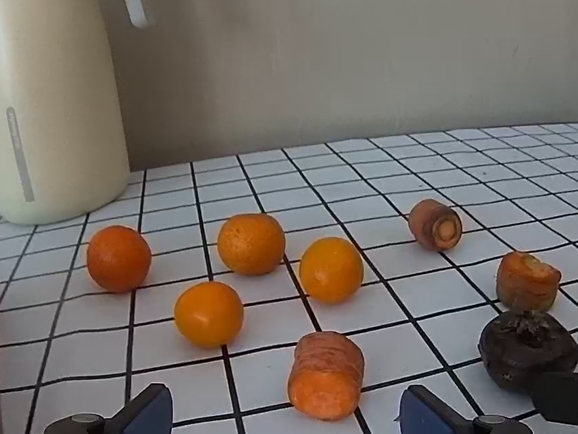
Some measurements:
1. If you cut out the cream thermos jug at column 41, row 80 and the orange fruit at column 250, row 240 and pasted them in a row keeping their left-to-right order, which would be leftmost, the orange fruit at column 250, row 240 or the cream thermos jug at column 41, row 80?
the cream thermos jug
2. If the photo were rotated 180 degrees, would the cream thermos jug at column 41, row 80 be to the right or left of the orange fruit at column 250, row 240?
right
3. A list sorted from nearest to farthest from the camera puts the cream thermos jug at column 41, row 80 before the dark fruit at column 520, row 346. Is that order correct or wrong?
wrong
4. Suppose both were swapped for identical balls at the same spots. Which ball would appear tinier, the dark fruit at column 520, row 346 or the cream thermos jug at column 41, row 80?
the cream thermos jug
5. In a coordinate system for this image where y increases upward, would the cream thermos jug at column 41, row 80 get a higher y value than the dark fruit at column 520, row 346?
yes
